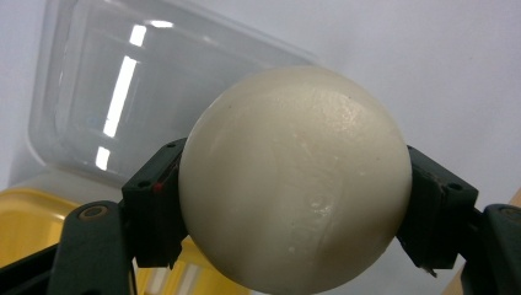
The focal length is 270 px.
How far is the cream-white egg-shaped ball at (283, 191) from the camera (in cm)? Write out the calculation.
Actual size ≈ 6.6 cm
Edge pixels: (212, 263), (375, 100)
Size in pixels = √((375 − 212)² + (263 − 100)²) = 231 px
Depth = focal length × actual size / size in pixels = 270 × 6.6 / 231 = 7.7 cm
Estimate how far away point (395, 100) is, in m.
0.145
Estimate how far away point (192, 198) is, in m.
0.076
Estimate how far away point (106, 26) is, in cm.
12.9
